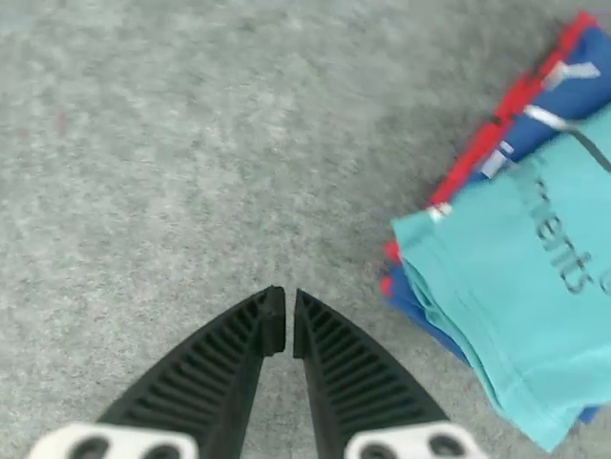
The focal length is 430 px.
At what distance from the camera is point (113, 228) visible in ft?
0.781

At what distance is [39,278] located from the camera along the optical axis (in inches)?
9.58

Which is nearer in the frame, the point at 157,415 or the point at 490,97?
the point at 157,415

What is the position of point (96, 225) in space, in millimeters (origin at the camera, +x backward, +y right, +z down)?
(-237, -120, -3)

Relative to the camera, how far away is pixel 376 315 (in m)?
0.260

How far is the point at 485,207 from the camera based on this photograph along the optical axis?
199 mm

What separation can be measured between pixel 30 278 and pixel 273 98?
170 millimetres

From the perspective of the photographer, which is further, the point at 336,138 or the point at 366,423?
the point at 336,138

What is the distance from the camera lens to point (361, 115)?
0.227 meters

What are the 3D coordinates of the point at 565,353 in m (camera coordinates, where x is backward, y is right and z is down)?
(-0.216, 0.125, 0.061)

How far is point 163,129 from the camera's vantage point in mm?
225

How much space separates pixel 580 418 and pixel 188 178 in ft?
0.813

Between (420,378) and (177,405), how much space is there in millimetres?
219

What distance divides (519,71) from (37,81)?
0.246 meters

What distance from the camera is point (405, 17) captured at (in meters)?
0.217

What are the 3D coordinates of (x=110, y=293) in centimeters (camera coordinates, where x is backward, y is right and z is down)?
(-24.7, -11.7, 3.6)

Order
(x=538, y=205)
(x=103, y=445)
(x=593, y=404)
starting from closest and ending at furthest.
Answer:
(x=103, y=445)
(x=538, y=205)
(x=593, y=404)

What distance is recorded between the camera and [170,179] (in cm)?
23.2

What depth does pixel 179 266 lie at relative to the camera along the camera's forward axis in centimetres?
24.5

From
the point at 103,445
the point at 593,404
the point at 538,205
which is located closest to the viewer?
the point at 103,445

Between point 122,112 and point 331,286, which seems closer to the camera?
point 122,112

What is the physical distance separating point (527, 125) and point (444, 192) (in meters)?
0.051

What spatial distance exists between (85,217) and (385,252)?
168 mm
